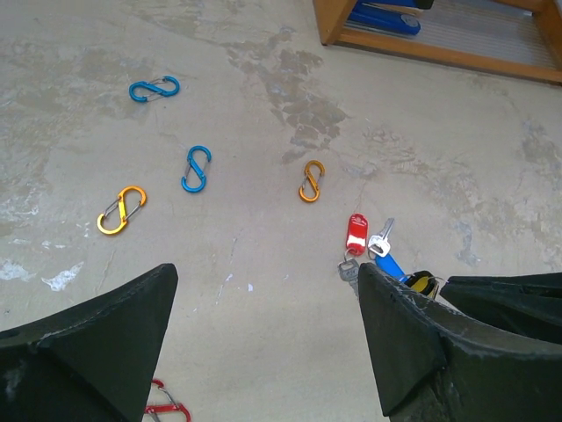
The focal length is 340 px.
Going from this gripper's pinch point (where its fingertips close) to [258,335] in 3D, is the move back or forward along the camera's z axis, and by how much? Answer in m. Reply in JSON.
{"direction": "forward", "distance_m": 0.161}

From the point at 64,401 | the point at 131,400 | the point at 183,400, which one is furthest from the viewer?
the point at 183,400

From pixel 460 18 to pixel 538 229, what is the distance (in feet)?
1.238

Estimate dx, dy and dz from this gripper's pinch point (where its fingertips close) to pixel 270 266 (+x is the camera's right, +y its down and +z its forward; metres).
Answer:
(-0.006, 0.027, 0.185)

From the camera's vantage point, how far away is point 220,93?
0.383 meters

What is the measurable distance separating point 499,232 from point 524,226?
0.167 feet

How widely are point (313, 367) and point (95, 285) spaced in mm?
205

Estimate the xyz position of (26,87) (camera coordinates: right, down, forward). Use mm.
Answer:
(-244, -119, 318)

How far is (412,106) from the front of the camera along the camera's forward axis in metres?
0.473

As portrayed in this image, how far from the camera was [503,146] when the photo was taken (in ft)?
1.660

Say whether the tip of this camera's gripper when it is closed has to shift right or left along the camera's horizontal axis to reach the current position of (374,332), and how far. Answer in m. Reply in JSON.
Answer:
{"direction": "right", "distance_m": 0.040}

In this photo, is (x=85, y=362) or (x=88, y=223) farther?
(x=88, y=223)

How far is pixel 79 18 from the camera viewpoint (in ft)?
1.181

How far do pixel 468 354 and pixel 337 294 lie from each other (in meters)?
0.291

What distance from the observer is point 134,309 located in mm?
104

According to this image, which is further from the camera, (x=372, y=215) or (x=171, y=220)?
(x=372, y=215)

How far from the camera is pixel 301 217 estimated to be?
362mm

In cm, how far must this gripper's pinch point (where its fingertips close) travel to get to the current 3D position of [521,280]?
15.0

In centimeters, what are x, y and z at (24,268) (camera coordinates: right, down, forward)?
(-20.9, 4.4, 27.0)

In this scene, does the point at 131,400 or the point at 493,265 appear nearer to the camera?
the point at 131,400

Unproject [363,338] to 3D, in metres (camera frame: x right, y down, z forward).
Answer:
(0.078, 0.123, 0.339)

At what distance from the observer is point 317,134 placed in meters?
0.406

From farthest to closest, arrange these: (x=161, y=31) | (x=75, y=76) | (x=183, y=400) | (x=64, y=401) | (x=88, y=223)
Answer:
1. (x=161, y=31)
2. (x=75, y=76)
3. (x=88, y=223)
4. (x=183, y=400)
5. (x=64, y=401)

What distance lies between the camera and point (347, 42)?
47.5 cm

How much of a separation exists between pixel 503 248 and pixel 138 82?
0.478 metres

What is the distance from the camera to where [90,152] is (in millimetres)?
317

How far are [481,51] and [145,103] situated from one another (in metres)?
0.546
